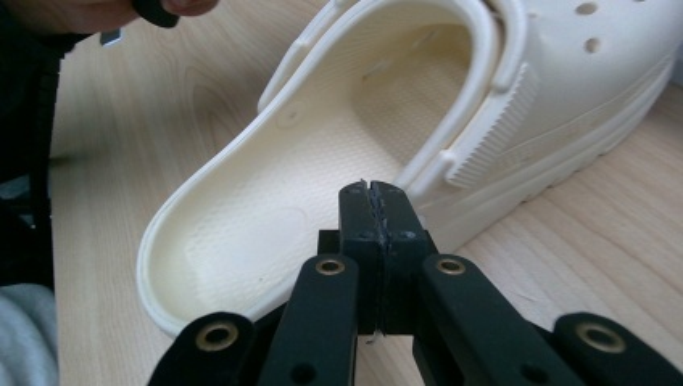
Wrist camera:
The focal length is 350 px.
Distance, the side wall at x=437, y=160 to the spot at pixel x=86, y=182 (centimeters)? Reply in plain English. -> The real-world distance between the side wall at x=437, y=160 and the spot at pixel x=86, y=182 is approximately 25.3cm.
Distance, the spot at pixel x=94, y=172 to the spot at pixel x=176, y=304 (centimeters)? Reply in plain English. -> The real-world distance between the spot at pixel x=94, y=172 and the spot at pixel x=176, y=304 is approximately 17.5cm.
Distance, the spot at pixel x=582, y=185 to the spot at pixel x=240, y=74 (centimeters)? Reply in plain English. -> The real-world distance between the spot at pixel x=582, y=185 and the spot at pixel x=240, y=74 is approximately 23.5cm.
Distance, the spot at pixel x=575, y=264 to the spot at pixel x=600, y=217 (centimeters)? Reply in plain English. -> The real-world distance between the spot at pixel x=575, y=264 and the spot at pixel x=600, y=217 is approximately 2.6cm.
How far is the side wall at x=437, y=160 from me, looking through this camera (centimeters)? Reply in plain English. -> Seen from the camera, the side wall at x=437, y=160 lies at a depth of 9.8cm.
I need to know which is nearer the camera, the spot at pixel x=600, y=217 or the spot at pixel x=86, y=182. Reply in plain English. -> Of the spot at pixel x=600, y=217 and the spot at pixel x=86, y=182, the lower depth value goes to the spot at pixel x=600, y=217.
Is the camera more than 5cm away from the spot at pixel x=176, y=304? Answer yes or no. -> yes
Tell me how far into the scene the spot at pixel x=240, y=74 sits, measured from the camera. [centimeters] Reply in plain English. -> Seen from the camera, the spot at pixel x=240, y=74 lies at a depth of 26.9cm.
